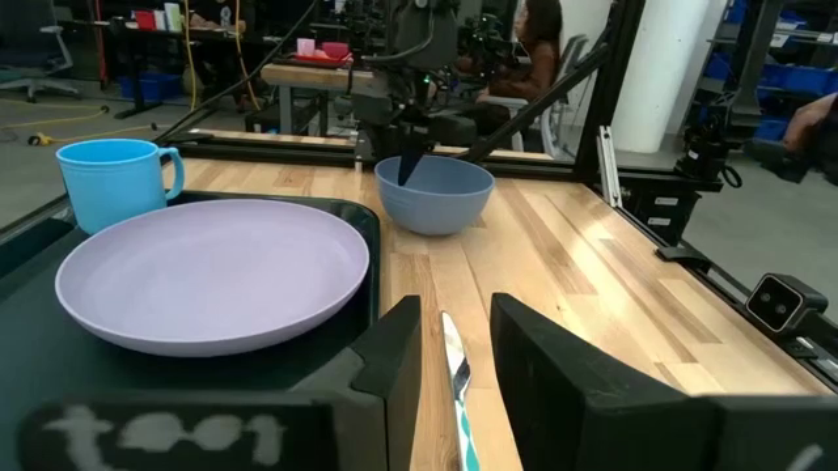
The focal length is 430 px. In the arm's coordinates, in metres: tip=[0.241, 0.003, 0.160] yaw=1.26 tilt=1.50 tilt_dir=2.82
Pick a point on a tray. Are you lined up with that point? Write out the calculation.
Tray: at (59, 364)
Where the gripper would land if lowered vertically: below the picture
Gap right in the picture ≈ -0.248 m
Gap up in the picture ≈ 0.138 m
Picture right, in the arm's axes = (cos(yaw), sin(yaw)) = (cos(1.26), sin(1.26)) = (0.306, 0.952)
Picture up, in the arm's axes = (-sin(yaw), cos(yaw)) = (-0.952, 0.306)
Move = gap right × picture right + gap up × picture up = -0.248 × (0.306, 0.952) + 0.138 × (-0.952, 0.306) = (-0.207, -0.194) m
Target = tip + move = (0.241, 0.003) + (-0.207, -0.194) = (0.034, -0.191) m
Length of the move = √((-0.207)² + (-0.194)²) = 0.284 m
Lined up (within 0.02 m)? 0.284 ≥ 0.02, so no
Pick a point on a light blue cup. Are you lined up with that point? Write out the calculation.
Light blue cup: at (111, 169)
Where the gripper would land if lowered vertically: below the picture
Gap right in the picture ≈ -0.303 m
Gap up in the picture ≈ 0.302 m
Picture right, in the arm's axes = (cos(yaw), sin(yaw)) = (cos(1.26), sin(1.26)) = (0.306, 0.952)
Picture up, in the arm's axes = (-sin(yaw), cos(yaw)) = (-0.952, 0.306)
Move = gap right × picture right + gap up × picture up = -0.303 × (0.306, 0.952) + 0.302 × (-0.952, 0.306) = (-0.380, -0.196) m
Target = tip + move = (0.241, 0.003) + (-0.380, -0.196) = (-0.139, -0.193) m
Length of the move = √((-0.380)² + (-0.196)²) = 0.428 m
Lined up (within 0.02 m)? 0.428 ≥ 0.02, so no
